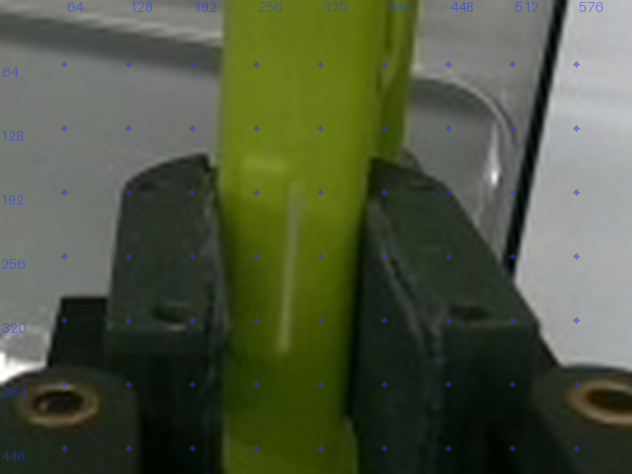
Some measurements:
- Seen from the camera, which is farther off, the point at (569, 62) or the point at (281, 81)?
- the point at (569, 62)
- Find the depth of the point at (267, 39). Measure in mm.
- 77 mm
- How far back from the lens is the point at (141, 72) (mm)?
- 237 mm
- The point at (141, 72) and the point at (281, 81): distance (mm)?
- 164 mm
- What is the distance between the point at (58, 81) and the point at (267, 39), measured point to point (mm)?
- 173 mm
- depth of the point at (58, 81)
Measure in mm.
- 238 mm
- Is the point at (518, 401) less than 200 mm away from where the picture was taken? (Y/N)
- Y
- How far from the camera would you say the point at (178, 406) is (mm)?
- 70 mm
